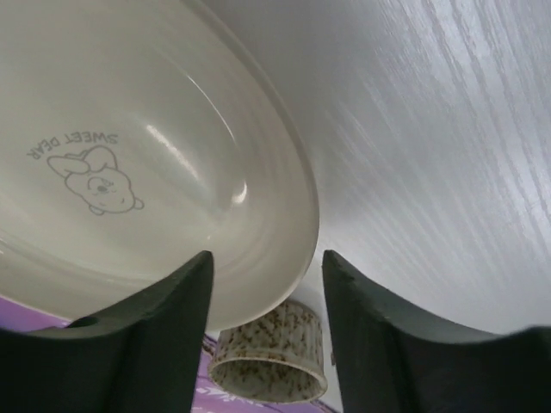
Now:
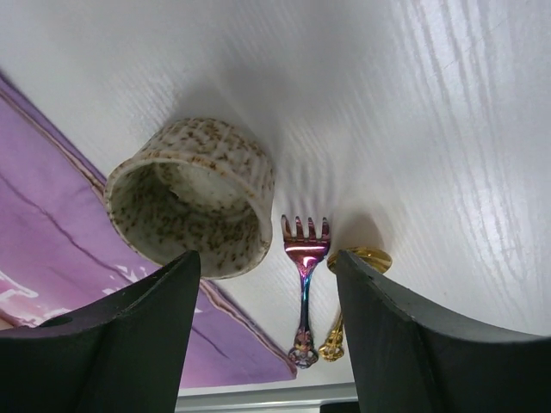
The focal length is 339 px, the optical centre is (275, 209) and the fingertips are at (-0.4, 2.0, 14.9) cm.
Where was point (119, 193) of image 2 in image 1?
[216, 368]
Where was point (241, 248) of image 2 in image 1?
[304, 380]
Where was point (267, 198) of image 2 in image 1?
[320, 358]
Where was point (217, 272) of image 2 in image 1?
[288, 399]
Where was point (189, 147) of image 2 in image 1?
[263, 341]
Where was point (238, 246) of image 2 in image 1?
[301, 378]
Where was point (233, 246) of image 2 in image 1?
[297, 376]
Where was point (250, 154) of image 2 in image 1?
[303, 327]
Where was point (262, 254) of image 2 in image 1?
[321, 393]
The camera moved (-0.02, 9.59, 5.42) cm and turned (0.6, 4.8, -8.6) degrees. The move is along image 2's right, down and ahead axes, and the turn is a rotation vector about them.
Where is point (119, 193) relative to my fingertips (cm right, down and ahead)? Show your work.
In image 1: (216, 368)
Lens distortion: small
Corrected for the turn = (216, 368) rotated by (-0.6, -4.8, 8.6) degrees = (162, 363)
Shift in y = 363 − 193 = 170 px
Pixels from centre = 363 − 209 = 154 px
Depth = (focal length × move down − pixels from centre × move ahead) ÷ shift = (339 × 9.59 − 154 × 5.42) ÷ 170 = (3251.01 − 834.68) ÷ 170 = 2416.33 ÷ 170 = 14.2 cm
Right of the camera = (x − centre x) × depth ÷ focal length = (119 − 275) × 14.2 ÷ 339 = -6.5 cm
Down from the camera = (y − centre y) × depth ÷ focal length = (193 − 209) × 14.2 ÷ 339 = -0.7 cm
Offset = (right, down, depth) − fingertips = (-6.5, -0.7, 14.2) − (-0.4, 2.0, 14.9) = (-6.1, -2.7, -0.7) cm
Between the fingers? no
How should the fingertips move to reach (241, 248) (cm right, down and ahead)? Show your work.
In image 1: (304, 380)
Lens distortion: small
Corrected for the turn = (304, 380) rotated by (-0.6, -4.8, 8.6) degrees = (249, 385)
Shift in y = 385 − 248 = 137 px
Pixels from centre = 385 − 209 = 176 px
Depth = (focal length × move down − pixels from centre × move ahead) ÷ shift = (339 × 9.59 − 176 × 5.42) ÷ 137 = (3251.01 − 953.92) ÷ 137 = 2297.09 ÷ 137 = 16.8 cm
Right of the camera = (x − centre x) × depth ÷ focal length = (241 − 275) × 16.8 ÷ 339 = -1.7 cm
Down from the camera = (y − centre y) × depth ÷ focal length = (248 − 209) × 16.8 ÷ 339 = 1.9 cm
Offset = (right, down, depth) − fingertips = (-1.7, 1.9, 16.8) − (-0.4, 2.0, 14.9) = (-1.3, -0.1, 1.9) cm
Between the fingers? maybe
